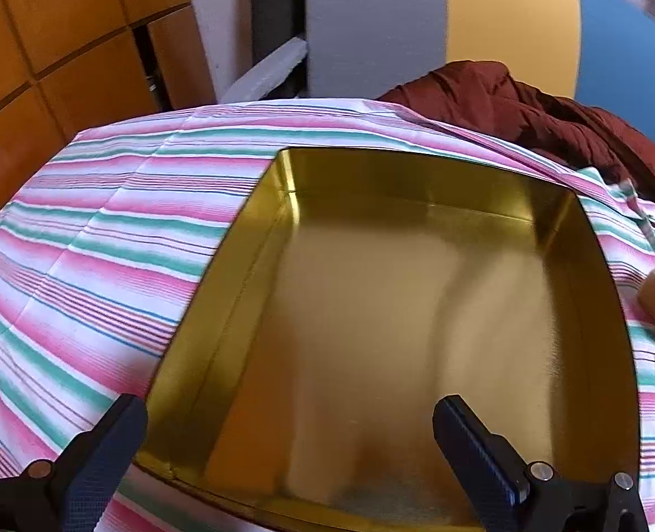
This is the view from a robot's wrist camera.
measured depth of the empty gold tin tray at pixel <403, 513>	0.15 meters
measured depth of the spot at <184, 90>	1.01 meters
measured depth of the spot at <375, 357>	0.21 meters
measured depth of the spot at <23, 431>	0.16 meters
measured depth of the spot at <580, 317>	0.22 meters
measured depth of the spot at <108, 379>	0.20 meters
